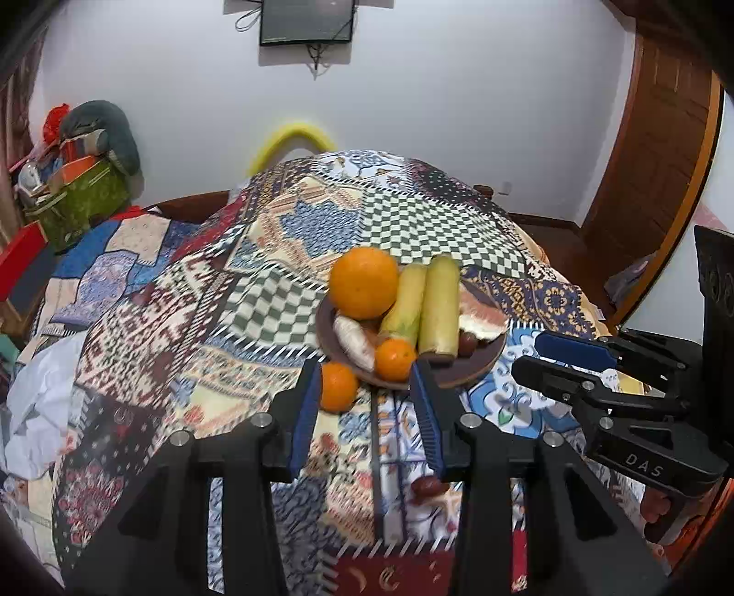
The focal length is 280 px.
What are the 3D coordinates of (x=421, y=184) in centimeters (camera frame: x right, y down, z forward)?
(10.7, -22.2, 53.0)

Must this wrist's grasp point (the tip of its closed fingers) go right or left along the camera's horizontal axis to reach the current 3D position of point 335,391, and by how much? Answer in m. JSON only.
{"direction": "left", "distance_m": 0.024}

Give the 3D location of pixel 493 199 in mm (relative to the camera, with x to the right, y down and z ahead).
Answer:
(806, -618, 1619)

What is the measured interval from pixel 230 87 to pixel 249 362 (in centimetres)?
132.2

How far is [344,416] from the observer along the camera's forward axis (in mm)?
207

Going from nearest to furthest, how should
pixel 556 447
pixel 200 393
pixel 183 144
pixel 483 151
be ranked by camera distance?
pixel 556 447, pixel 200 393, pixel 183 144, pixel 483 151

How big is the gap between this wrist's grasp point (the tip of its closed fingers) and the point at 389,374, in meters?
0.079

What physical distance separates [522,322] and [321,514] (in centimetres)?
28.3

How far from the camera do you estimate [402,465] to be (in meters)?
0.180

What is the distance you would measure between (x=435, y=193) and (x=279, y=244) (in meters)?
0.335

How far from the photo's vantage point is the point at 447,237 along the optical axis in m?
0.425

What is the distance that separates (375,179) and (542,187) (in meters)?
1.692

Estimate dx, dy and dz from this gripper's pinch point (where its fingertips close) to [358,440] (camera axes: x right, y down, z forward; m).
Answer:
(-0.007, 0.075, 0.064)

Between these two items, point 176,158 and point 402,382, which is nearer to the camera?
point 402,382

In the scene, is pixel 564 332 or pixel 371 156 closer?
pixel 564 332

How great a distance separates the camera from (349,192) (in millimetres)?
470

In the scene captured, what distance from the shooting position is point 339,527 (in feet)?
0.457

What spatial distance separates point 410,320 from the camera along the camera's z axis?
0.245 metres

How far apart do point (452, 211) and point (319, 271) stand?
0.292m

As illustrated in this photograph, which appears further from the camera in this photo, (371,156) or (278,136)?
(278,136)

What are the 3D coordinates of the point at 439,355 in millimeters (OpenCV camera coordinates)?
(58, 49, 222)

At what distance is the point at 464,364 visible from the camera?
0.771 ft

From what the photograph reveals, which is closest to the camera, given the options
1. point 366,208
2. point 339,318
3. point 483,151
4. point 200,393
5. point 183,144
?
point 200,393

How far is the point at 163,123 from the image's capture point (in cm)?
91.3

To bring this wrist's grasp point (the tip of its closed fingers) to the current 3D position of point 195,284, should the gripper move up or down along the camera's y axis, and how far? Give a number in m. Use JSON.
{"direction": "up", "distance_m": 0.048}

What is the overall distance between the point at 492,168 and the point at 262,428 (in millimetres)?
1774

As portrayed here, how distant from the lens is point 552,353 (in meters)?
0.153
